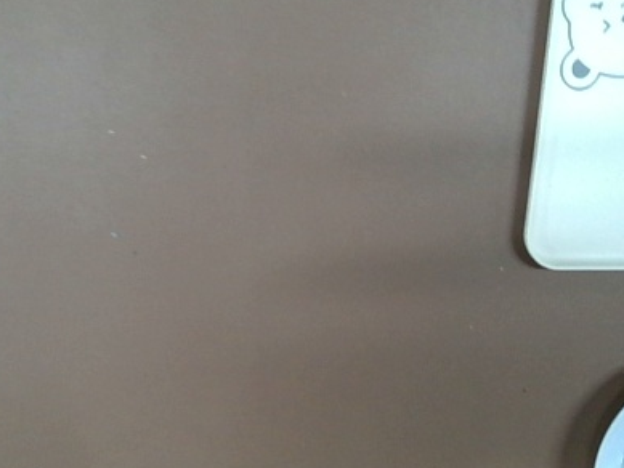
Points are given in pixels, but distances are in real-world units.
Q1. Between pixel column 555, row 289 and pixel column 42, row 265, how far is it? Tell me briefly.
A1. About 46.1 centimeters, straight-line.

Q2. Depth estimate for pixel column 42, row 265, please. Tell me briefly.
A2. 51.9 centimeters.

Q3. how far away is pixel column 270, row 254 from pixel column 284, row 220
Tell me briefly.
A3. Roughly 3.2 centimeters.

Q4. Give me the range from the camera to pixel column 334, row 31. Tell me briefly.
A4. About 51.7 centimeters from the camera.

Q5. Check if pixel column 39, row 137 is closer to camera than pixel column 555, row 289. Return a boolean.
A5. true

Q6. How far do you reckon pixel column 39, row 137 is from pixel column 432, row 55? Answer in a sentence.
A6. The distance is about 33.0 centimeters.

